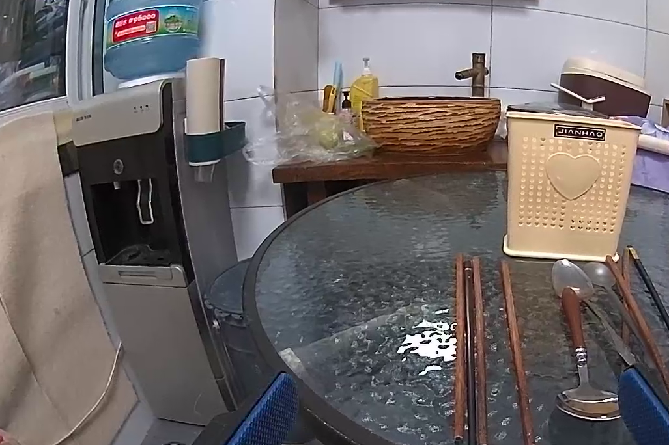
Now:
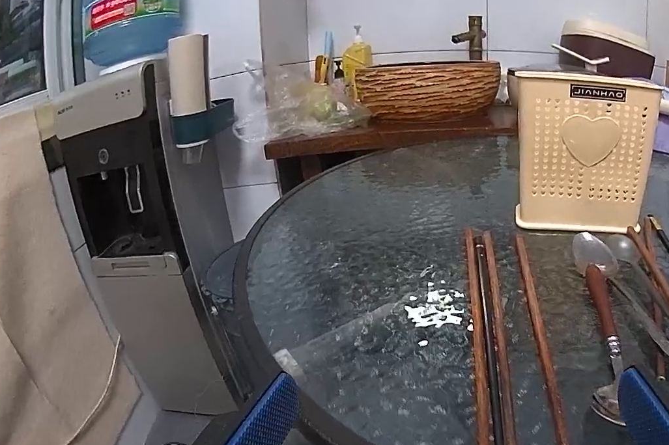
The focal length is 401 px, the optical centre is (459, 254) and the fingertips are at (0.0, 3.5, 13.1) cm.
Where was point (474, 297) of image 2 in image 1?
[459, 312]
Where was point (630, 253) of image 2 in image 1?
[606, 279]
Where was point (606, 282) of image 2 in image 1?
[580, 303]
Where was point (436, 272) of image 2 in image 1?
[427, 290]
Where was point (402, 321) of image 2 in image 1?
[394, 330]
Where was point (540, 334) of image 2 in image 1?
[516, 344]
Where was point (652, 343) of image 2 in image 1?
[618, 356]
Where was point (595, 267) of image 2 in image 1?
[571, 289]
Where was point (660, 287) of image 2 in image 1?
[630, 310]
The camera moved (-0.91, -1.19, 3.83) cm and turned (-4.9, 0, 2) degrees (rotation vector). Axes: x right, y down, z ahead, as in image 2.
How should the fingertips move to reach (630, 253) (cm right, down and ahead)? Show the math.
Same point in image 1: (606, 279)
Lens distortion: too large to triangulate
Estimated depth: about 33.8 cm
Right of the camera: about 15.4 cm
Down from the camera: about -0.1 cm
Offset = (right, down, depth) - fingertips = (15.4, -0.1, 33.8) - (0.0, 3.5, 13.1) = (15.4, -3.6, 20.7) cm
Between the fingers? no
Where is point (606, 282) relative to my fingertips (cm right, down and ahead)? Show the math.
Same point in image 1: (580, 303)
Lens distortion: too large to triangulate
Estimated depth: about 30.7 cm
Right of the camera: about 11.9 cm
Down from the camera: about 2.3 cm
Offset = (right, down, depth) - fingertips = (11.9, 2.3, 30.7) - (0.0, 3.5, 13.1) = (11.9, -1.2, 17.6) cm
Between the fingers? no
